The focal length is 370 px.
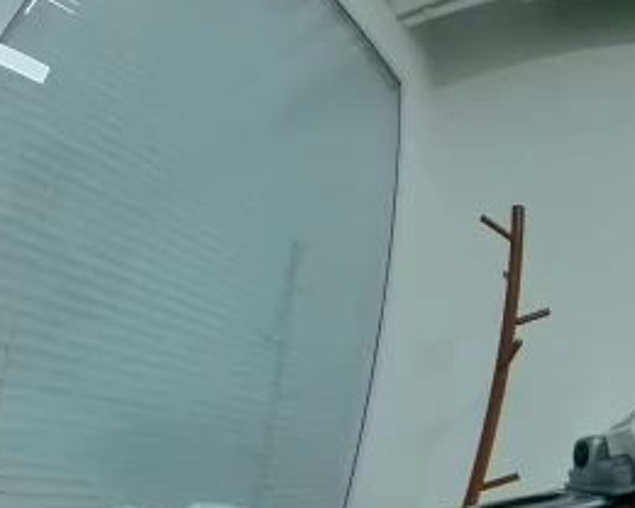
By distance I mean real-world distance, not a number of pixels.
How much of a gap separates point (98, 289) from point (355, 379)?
0.751 meters

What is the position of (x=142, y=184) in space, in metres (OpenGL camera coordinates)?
(-0.272, 0.124, -0.568)

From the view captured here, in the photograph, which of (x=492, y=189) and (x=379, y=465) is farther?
(x=492, y=189)

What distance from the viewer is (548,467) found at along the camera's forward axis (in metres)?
0.906

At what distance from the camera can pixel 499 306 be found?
116.9cm

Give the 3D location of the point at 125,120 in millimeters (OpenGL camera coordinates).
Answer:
(-293, 232, -562)

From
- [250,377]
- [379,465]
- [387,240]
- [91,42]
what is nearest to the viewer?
[91,42]

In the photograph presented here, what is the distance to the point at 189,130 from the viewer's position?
2.184ft

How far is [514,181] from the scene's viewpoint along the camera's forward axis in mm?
1412

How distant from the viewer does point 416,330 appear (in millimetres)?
1181

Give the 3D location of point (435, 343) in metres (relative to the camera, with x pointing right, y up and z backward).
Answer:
(0.374, -0.260, -1.144)

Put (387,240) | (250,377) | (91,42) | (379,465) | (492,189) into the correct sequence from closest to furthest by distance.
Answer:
(91,42) → (250,377) → (379,465) → (387,240) → (492,189)

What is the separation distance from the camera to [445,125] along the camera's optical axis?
5.431ft

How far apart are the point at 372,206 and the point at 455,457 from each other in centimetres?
78.4

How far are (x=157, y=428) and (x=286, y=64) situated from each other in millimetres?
901

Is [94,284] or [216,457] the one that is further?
[216,457]

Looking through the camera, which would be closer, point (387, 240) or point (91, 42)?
point (91, 42)

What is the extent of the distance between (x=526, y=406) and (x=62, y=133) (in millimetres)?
1278

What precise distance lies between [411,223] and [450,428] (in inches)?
26.90

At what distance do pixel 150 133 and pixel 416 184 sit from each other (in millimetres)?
1045

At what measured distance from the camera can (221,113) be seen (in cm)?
74.0

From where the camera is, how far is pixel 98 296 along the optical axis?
1.549ft

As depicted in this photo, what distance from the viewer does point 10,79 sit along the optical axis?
0.417 metres
